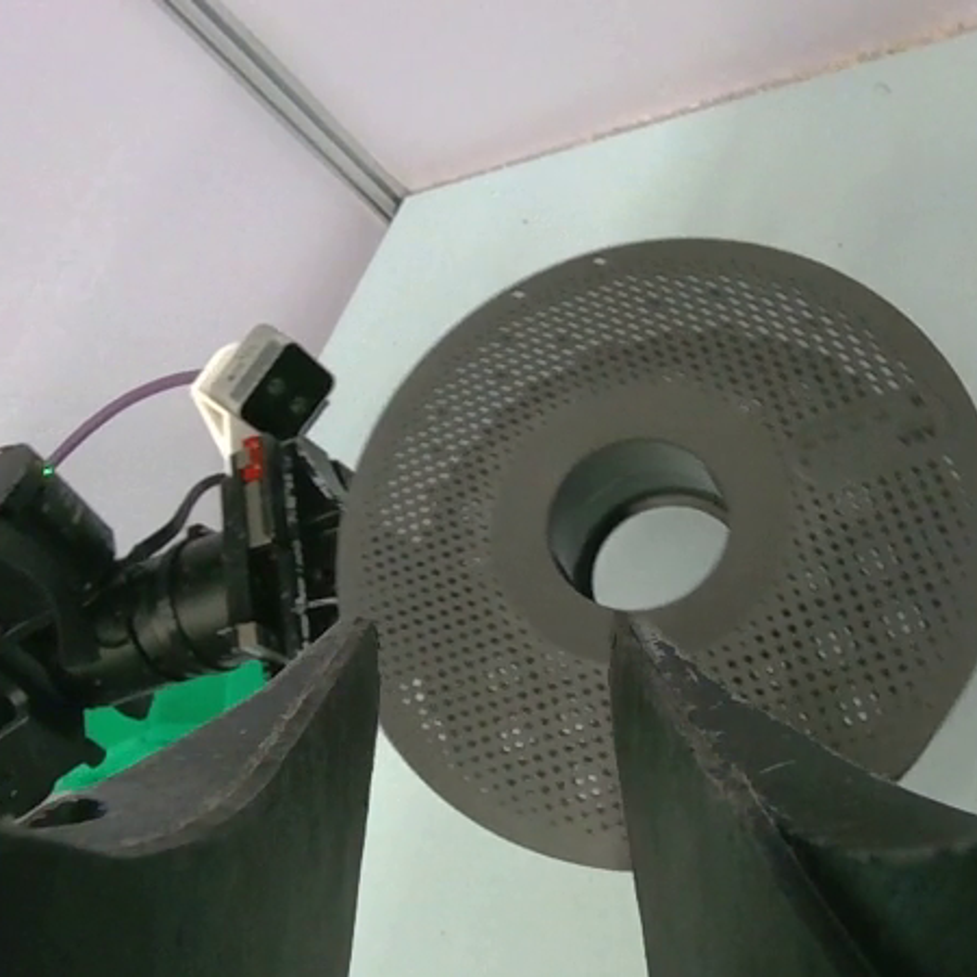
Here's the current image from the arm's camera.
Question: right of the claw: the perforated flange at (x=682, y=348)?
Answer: Yes

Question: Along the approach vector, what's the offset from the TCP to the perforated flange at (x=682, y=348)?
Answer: 5.7 in along the approach axis.

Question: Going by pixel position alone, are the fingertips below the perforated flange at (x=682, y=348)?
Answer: Yes.

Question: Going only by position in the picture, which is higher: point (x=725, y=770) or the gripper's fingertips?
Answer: In the picture, the gripper's fingertips appear higher than point (x=725, y=770).

